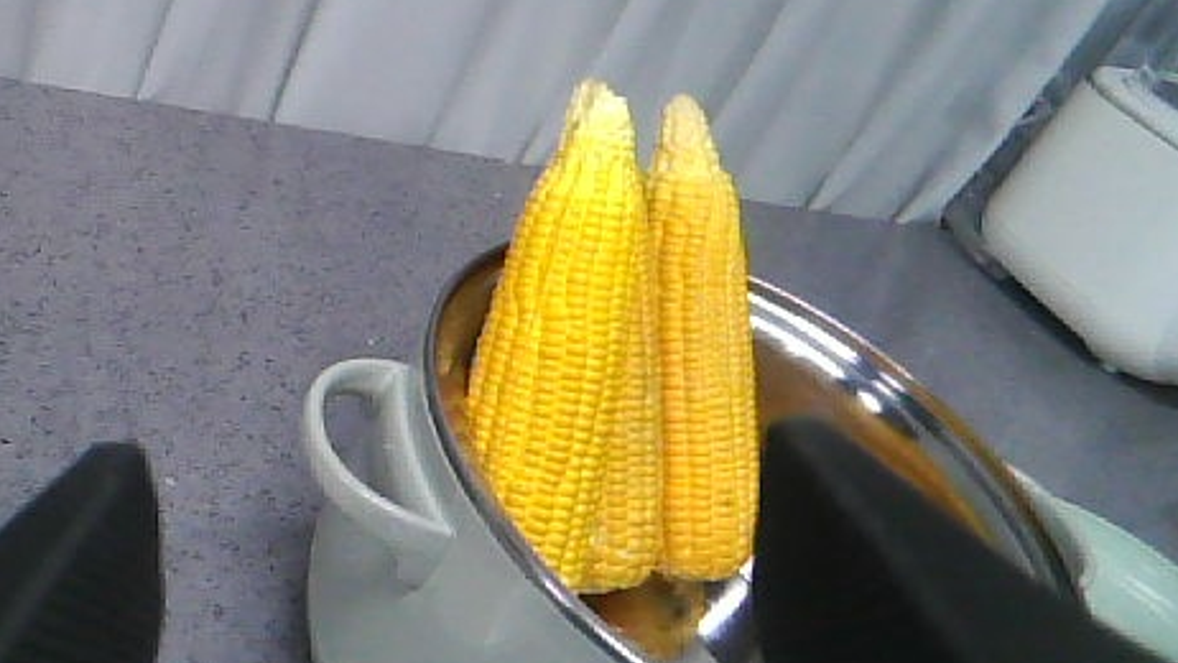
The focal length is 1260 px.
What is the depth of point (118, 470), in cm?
10.6
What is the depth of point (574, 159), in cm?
41.8
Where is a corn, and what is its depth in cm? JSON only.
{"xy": [707, 355], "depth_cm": 46.8}
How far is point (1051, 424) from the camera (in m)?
0.84
